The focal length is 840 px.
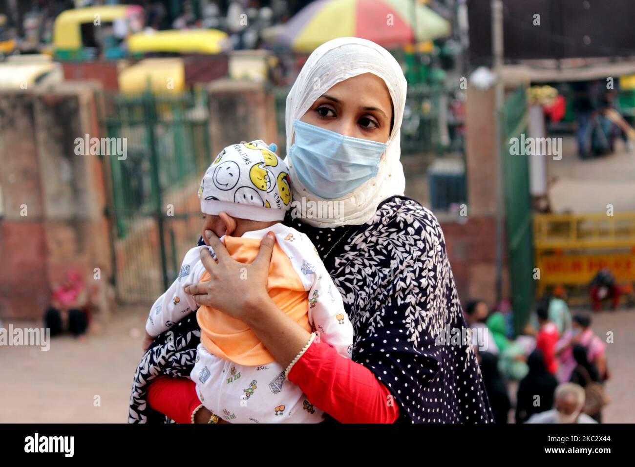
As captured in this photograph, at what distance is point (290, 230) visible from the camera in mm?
1867

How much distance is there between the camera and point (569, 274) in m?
8.59

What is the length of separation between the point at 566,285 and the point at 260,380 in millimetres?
7393

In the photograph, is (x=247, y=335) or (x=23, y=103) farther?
(x=23, y=103)

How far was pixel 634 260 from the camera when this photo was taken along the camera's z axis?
338 inches

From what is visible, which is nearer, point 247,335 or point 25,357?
point 247,335

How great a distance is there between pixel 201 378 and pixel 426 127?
7.42m

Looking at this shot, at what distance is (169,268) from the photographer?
28.9 ft

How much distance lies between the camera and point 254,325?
176 cm

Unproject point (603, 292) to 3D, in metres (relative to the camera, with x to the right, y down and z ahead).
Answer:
(2.86, 0.59, 8.44)

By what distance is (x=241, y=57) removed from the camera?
12.5 m

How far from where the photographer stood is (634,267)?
8.61 metres

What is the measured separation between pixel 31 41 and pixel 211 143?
14132 mm

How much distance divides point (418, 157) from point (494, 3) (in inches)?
69.9

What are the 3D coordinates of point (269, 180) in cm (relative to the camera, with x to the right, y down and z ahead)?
(-11, -12, 186)

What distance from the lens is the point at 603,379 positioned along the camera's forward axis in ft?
20.4

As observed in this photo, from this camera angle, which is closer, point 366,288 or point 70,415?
point 366,288

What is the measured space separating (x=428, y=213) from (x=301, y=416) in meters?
0.57

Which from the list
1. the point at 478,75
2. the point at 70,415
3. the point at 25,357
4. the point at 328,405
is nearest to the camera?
the point at 328,405

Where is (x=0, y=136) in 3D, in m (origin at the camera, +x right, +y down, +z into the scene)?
(-3.20, -0.98, 8.52)

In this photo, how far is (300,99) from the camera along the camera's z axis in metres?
2.03

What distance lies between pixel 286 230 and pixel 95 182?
7194mm

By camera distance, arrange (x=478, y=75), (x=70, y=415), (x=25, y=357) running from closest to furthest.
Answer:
(x=70, y=415) < (x=25, y=357) < (x=478, y=75)
